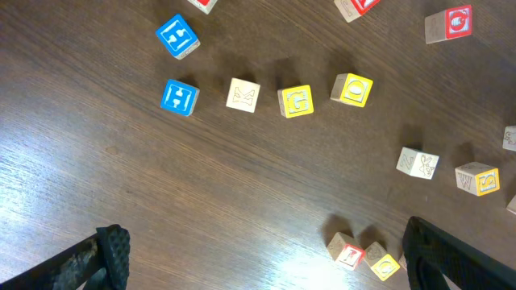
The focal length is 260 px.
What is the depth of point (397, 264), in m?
0.339
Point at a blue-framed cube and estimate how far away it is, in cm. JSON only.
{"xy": [181, 93], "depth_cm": 26.6}
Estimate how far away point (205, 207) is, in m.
0.326
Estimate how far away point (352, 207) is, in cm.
34.7
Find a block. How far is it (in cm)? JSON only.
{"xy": [176, 35], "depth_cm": 25.5}
